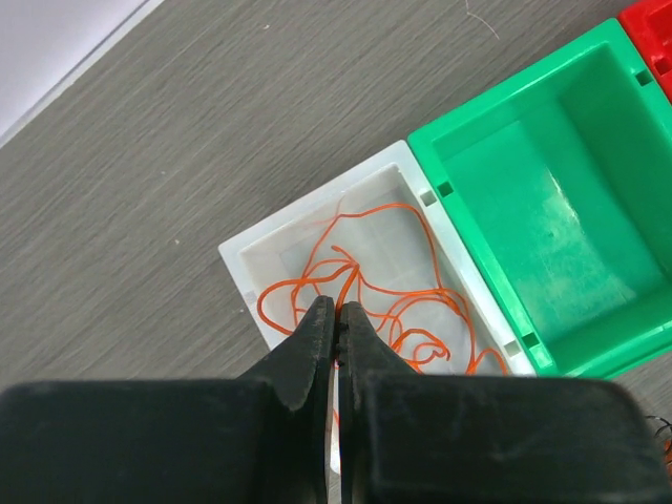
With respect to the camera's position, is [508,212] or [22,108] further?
[22,108]

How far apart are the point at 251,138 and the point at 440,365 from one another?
0.21 m

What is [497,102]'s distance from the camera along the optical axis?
0.23m

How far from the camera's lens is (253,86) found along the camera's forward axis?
0.34 meters

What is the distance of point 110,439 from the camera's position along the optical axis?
3.2 cm

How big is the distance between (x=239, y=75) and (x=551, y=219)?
24.6cm

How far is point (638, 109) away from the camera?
229 mm

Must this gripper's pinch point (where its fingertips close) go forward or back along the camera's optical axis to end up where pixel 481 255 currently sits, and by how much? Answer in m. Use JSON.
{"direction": "forward", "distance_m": 0.084}

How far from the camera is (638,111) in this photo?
0.754 ft

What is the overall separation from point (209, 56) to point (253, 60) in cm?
3.5

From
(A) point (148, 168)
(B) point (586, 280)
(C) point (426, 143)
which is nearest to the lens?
(C) point (426, 143)

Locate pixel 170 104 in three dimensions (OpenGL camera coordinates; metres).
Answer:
(-0.127, 0.113, -0.348)

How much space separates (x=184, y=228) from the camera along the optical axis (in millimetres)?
346

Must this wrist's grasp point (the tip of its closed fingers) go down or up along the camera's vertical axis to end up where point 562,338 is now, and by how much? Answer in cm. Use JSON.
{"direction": "down", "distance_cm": 3.9}

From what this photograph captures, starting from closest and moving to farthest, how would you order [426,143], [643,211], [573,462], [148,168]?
[573,462] < [426,143] < [643,211] < [148,168]

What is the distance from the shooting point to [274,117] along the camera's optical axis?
335 mm

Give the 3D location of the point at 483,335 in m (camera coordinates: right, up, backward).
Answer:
(0.100, -0.056, -0.305)

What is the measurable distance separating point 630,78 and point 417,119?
131 millimetres

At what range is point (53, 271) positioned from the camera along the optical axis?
364 mm

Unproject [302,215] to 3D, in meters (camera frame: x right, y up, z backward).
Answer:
(-0.018, 0.020, -0.252)

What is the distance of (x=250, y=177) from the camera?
33.7 cm

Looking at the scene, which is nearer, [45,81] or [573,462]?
[573,462]

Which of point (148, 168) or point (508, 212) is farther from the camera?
point (148, 168)

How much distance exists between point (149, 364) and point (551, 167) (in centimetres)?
32.5

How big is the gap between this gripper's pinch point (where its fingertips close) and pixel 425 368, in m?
0.18

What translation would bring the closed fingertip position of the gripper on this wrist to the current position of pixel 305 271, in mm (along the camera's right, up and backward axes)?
(-21, 5, -173)

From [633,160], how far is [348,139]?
17.8 cm
